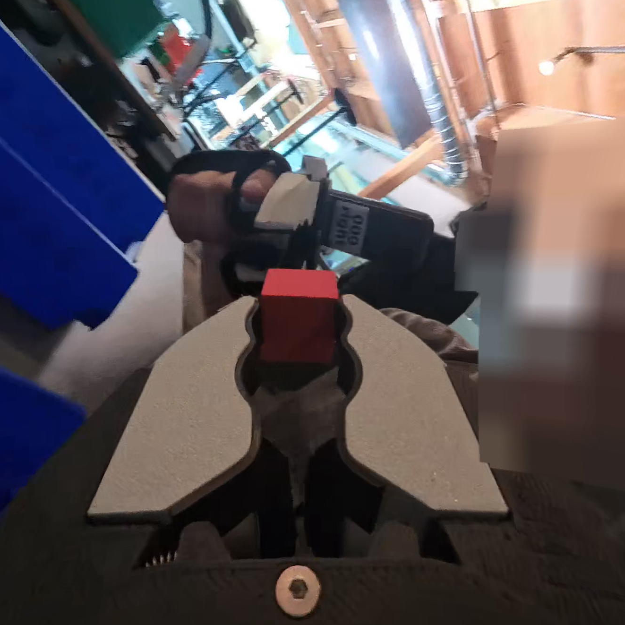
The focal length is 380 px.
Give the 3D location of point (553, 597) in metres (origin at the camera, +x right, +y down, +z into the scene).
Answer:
(0.033, 0.039, 0.051)

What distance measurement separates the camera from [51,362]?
0.304 meters

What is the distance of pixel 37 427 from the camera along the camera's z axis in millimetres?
161

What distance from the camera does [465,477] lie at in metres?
0.067

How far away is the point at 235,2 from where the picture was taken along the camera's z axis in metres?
2.458

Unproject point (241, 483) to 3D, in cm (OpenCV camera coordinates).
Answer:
(-1.3, 3.2, 6.8)

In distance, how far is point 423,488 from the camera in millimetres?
65

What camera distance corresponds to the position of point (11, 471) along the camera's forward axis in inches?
6.50

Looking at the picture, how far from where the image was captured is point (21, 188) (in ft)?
0.859

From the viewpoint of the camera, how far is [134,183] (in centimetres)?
46.0

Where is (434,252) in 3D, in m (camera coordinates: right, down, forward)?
(0.093, -0.043, 0.297)

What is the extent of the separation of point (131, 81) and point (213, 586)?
6.600 feet

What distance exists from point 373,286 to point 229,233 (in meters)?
0.698

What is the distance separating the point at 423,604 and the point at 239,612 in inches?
0.91

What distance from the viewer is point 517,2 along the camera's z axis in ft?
9.666
